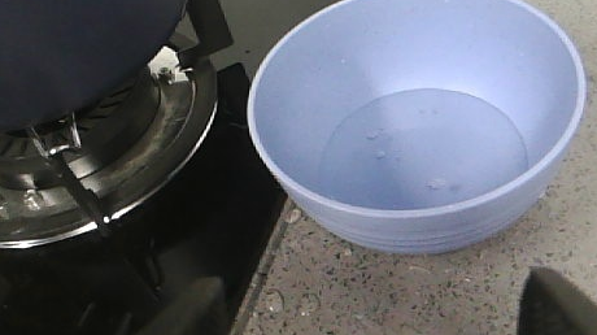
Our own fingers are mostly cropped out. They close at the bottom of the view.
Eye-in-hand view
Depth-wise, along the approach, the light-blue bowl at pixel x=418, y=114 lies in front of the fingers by 231mm.
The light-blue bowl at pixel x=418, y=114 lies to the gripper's right.
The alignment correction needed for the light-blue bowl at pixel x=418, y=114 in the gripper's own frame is 25mm to the right and 34mm down.
